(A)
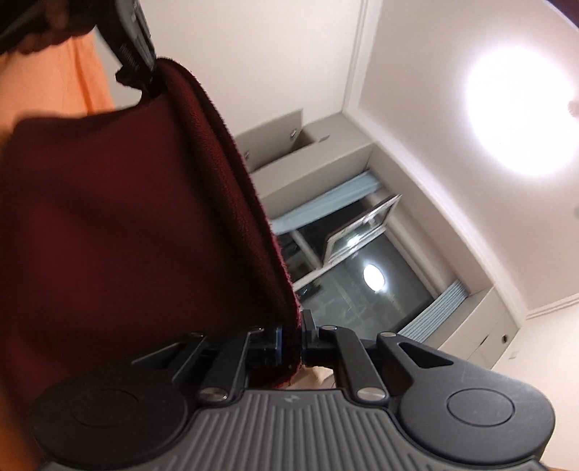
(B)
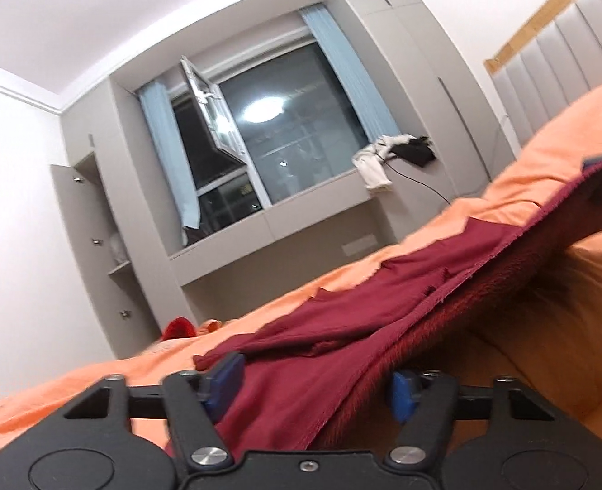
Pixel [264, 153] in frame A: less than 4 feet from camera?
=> no
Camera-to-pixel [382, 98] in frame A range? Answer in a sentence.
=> The photo places pixel [382, 98] in frame A at a depth of 7.6 feet.
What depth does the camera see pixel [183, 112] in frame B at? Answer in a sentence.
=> Relative to the camera, pixel [183, 112] in frame B sits at a depth of 9.1 feet.
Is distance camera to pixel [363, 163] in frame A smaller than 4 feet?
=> no
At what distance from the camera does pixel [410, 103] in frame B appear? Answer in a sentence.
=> From where the picture was taken, pixel [410, 103] in frame B is about 6.6 feet away.
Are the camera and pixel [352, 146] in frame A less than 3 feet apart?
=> no
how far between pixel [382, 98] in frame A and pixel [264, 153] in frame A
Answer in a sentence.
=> distance from pixel [382, 98] in frame A to pixel [264, 153] in frame A is roughly 4.4 feet
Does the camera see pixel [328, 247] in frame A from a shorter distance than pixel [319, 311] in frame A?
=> yes
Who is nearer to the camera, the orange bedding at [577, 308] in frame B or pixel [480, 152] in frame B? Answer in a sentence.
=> Between the orange bedding at [577, 308] in frame B and pixel [480, 152] in frame B, the one closer to the camera is the orange bedding at [577, 308] in frame B.
